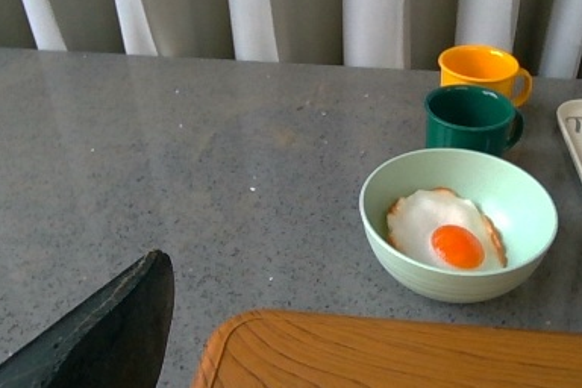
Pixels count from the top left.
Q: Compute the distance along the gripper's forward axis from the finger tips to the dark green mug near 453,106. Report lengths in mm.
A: 397 mm
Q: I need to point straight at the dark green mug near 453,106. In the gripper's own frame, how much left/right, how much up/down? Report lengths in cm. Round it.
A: 8 cm to the right, then 17 cm down
